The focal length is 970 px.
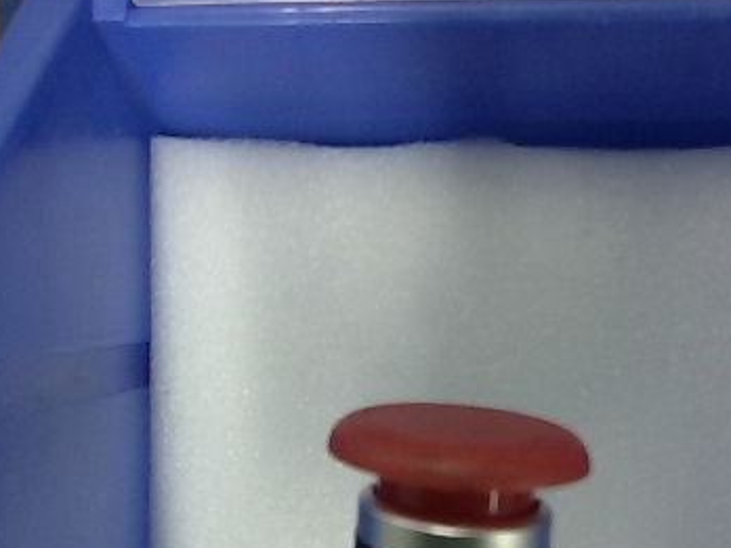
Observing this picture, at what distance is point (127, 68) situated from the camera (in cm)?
23.3

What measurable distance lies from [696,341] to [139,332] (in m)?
0.143

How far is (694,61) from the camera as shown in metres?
0.220

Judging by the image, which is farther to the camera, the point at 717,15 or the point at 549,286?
the point at 549,286

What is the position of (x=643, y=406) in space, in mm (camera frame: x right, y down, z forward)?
(72, 34, 249)

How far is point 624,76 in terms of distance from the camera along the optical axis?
0.226 m

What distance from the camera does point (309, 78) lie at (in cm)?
23.3

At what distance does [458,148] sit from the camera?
0.826 feet

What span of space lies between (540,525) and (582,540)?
11.3 centimetres

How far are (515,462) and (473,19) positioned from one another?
105 mm

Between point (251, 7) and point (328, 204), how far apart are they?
58 millimetres

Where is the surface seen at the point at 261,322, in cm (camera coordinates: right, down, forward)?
(-2.7, 1.3, 25.6)

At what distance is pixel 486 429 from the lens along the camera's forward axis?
6.12 inches

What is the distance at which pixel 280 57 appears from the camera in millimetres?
226

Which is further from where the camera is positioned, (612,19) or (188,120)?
(188,120)

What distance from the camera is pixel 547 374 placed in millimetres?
251

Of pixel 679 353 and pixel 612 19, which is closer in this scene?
pixel 612 19

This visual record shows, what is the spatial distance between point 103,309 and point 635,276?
13.2cm

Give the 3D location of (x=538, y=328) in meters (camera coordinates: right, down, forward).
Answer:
(0.045, 0.014, 0.251)

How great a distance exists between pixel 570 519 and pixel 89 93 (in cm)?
15.8

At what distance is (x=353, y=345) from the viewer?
255 mm
